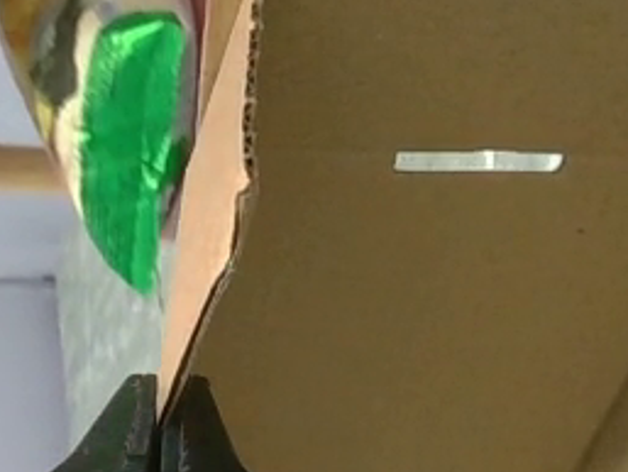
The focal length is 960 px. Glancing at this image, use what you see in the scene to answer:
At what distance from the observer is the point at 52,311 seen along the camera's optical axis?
939 millimetres

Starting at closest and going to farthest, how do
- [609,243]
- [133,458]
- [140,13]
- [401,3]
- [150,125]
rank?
[133,458]
[401,3]
[609,243]
[140,13]
[150,125]

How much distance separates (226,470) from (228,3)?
0.068 meters

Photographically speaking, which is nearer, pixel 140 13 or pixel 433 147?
pixel 433 147

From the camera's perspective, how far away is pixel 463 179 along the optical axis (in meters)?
0.171

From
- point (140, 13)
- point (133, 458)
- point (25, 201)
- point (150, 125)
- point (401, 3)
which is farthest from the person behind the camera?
point (25, 201)

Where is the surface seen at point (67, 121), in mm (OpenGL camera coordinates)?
(-119, 55, -456)

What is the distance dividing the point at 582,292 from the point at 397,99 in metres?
0.063

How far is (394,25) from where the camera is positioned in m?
0.148

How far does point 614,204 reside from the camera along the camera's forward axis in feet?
0.596

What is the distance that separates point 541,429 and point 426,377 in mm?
35

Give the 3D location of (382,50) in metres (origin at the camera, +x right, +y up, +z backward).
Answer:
(0.010, 0.028, -0.151)

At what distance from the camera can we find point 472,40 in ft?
0.500

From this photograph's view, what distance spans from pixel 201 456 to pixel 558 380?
121 millimetres

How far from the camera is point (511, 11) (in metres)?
0.150

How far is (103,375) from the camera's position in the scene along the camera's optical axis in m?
0.732

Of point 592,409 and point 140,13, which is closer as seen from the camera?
point 592,409

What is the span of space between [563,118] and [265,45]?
5.4cm

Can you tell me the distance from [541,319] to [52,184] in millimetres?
447

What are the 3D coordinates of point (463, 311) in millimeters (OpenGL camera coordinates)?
(28, -15, -191)

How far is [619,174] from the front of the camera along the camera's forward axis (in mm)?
177

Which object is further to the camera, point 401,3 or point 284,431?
point 284,431

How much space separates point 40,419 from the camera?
870mm
